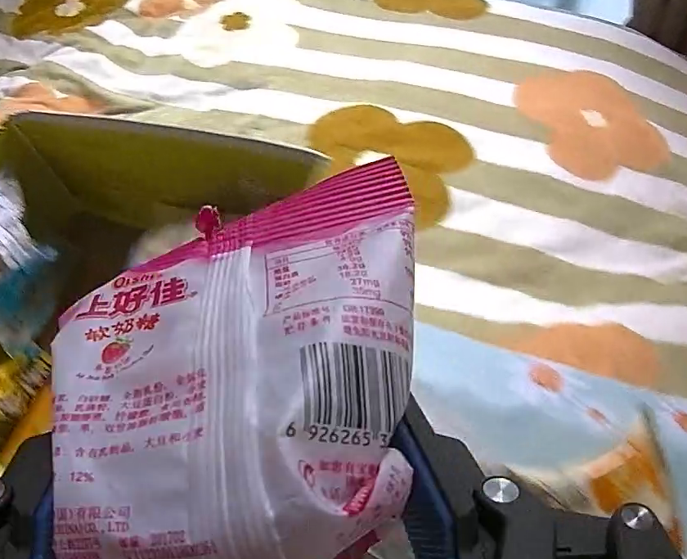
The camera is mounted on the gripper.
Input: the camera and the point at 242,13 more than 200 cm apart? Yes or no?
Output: no
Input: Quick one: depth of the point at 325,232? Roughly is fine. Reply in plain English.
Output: The point at 325,232 appears at a camera distance of 11 cm.
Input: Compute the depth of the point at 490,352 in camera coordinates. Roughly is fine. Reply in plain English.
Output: Looking through the camera, the point at 490,352 is about 37 cm away.
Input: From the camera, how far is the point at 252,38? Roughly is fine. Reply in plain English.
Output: Seen from the camera, the point at 252,38 lies at a depth of 92 cm.
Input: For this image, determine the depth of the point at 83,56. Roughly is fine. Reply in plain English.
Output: The camera sees the point at 83,56 at a depth of 89 cm.
